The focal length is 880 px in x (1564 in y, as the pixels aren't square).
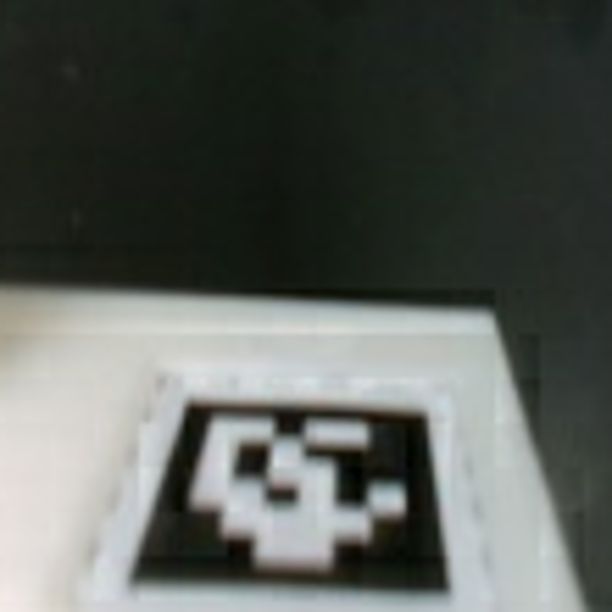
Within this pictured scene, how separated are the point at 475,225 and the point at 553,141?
0.045 ft

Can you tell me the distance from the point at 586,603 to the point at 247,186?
67mm

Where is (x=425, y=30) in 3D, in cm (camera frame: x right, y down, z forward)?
(1.8, -2.3, 12.7)

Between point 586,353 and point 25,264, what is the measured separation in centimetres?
8.7

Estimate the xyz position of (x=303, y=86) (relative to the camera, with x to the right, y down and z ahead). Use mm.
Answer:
(0, -18, 130)

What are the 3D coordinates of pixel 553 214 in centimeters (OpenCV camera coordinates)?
(3.8, -0.8, 13.1)

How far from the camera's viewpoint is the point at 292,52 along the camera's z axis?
129 millimetres

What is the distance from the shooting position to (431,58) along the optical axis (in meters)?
0.128

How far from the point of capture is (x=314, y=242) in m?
0.134

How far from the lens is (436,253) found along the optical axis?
134mm

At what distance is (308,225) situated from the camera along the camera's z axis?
134 millimetres

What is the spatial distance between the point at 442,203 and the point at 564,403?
0.027m

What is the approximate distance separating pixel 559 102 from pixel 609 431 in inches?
1.25

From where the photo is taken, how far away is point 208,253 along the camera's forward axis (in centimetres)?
13.6

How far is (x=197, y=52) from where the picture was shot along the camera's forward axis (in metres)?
0.130

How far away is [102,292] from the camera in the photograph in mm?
135

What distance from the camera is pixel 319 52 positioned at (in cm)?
12.8
